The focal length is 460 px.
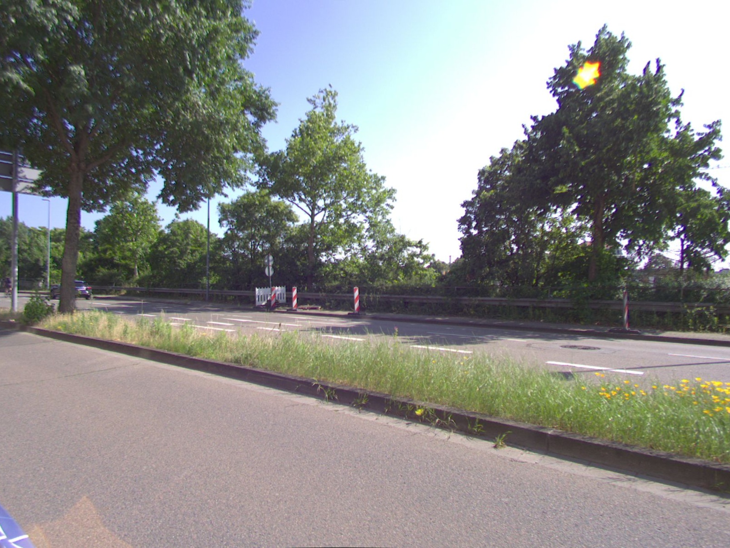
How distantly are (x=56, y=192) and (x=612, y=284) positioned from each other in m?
21.4

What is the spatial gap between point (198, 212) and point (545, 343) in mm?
13239

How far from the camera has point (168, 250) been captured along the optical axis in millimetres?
39041

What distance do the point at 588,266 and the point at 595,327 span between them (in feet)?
12.1

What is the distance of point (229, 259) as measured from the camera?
34325 mm

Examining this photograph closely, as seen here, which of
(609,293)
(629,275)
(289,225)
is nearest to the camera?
(609,293)

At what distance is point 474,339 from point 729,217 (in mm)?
10003

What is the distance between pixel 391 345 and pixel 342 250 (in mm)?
18712

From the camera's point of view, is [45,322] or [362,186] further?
[362,186]

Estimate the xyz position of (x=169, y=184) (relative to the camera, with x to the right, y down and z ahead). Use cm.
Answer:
(-792, -351, 1805)

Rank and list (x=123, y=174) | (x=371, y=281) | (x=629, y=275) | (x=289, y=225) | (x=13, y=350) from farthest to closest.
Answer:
(x=289, y=225)
(x=371, y=281)
(x=629, y=275)
(x=123, y=174)
(x=13, y=350)

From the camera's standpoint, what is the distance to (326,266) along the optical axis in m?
31.5

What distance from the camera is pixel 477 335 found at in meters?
14.0

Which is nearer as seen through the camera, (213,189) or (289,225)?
(213,189)

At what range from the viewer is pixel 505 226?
2439 cm

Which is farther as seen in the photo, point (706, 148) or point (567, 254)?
point (567, 254)

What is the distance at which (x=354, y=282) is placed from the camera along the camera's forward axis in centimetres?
2473

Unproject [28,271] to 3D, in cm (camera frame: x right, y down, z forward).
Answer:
(-4007, -30, 5222)

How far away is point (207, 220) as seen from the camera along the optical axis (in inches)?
1268

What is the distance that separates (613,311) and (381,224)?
16285mm

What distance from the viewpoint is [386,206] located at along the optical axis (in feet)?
97.8

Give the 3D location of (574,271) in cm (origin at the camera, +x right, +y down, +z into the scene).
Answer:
(835, -10, 1867)

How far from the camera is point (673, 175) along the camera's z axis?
15218 mm
